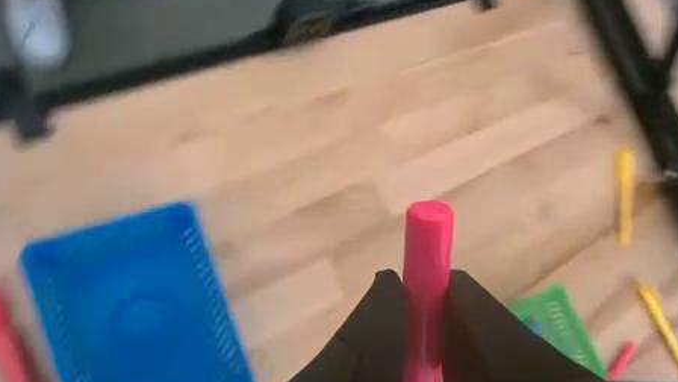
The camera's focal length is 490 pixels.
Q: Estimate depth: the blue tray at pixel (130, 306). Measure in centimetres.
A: 38.5 centimetres.
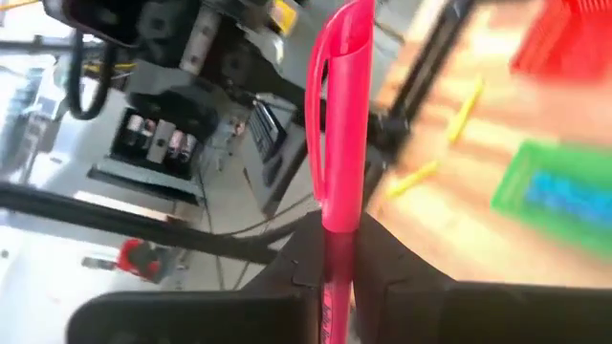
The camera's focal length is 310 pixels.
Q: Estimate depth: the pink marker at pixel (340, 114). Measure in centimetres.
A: 7.8 centimetres.
